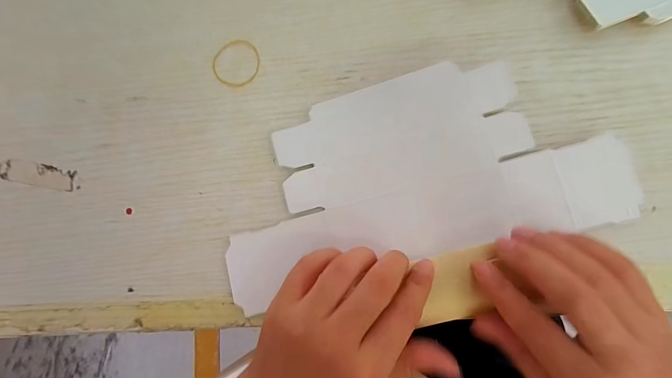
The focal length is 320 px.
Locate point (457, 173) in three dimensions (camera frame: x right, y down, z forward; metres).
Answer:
(0.077, -0.010, 0.201)

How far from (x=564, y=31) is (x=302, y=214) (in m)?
0.213

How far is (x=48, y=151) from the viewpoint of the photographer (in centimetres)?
23.9

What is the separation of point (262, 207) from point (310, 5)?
0.503ft

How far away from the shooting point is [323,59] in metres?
0.230

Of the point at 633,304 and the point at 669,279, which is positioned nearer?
the point at 633,304

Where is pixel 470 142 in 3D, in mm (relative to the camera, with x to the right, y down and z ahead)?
(85, -29, 202)

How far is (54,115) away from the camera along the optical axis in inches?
9.67

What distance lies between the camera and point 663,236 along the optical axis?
0.615 feet

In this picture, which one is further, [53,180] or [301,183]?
[53,180]

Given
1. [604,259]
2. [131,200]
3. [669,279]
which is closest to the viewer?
[604,259]

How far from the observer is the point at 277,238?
8.15 inches

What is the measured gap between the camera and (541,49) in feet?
0.699

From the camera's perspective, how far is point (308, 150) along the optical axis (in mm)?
212

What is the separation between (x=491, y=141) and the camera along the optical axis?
7.91 inches

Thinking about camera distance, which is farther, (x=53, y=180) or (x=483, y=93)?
(x=53, y=180)

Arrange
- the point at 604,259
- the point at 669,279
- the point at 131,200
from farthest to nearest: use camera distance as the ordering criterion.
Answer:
the point at 131,200 > the point at 669,279 > the point at 604,259

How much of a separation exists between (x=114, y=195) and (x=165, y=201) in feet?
0.128

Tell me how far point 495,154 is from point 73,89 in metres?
0.311

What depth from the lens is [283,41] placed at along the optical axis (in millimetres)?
235

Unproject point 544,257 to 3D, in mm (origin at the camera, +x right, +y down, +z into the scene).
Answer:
(103, 34, 158)

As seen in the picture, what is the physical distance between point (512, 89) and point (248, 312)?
21.6 cm

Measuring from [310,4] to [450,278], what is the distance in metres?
0.215
